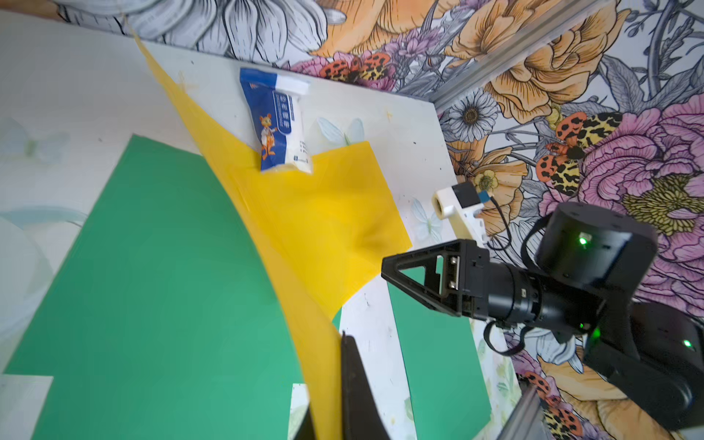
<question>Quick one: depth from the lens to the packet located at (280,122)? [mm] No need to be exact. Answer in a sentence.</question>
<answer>The camera is 330 millimeters from the packet located at (280,122).</answer>
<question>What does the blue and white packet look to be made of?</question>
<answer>Thin plastic film</answer>
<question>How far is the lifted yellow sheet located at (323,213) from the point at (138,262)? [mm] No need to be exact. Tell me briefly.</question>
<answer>Looks like 222 millimeters.</answer>
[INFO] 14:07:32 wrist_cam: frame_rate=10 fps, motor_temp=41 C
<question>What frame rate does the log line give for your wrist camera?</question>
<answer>The log line gives a frame rate of 10 fps.</answer>
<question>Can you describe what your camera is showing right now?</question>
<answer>A gripper at the bottom edge is by a raised yellow sheet, over a pale table with green sheets and a blue and white packet, while a black robot arm sits to the right by floral wallpaper.</answer>
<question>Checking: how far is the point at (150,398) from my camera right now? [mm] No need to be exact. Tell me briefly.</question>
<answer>Estimated at 224 millimeters.</answer>
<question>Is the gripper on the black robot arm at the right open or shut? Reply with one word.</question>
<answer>Shut</answer>
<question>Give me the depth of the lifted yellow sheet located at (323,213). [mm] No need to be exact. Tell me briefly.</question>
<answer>About 377 millimeters from the camera.</answer>
